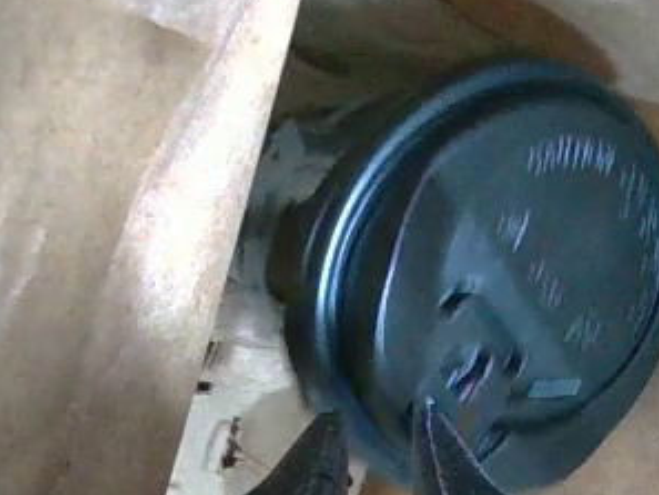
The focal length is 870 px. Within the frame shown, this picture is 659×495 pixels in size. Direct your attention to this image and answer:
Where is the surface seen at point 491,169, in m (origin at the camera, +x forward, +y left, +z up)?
(0.135, -0.025, 0.012)

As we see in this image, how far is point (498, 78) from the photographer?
0.139 m

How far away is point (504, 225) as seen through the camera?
13.8cm

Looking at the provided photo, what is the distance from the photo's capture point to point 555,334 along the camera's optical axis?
14.9 cm

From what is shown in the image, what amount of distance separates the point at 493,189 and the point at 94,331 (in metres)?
0.068

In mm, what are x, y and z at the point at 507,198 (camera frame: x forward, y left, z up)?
(137, -28, 8)

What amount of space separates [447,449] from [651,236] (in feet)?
0.202

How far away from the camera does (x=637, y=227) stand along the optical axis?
0.151 m

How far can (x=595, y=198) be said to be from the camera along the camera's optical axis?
0.145m

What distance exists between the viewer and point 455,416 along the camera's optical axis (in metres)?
0.145

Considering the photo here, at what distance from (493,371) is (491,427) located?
0.037 feet

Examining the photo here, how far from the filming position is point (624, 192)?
14.7 centimetres

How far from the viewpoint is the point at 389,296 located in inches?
5.19

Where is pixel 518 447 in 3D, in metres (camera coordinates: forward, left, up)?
(0.154, -0.034, -0.036)

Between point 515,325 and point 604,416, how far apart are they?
0.103 ft

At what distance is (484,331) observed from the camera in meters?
0.142
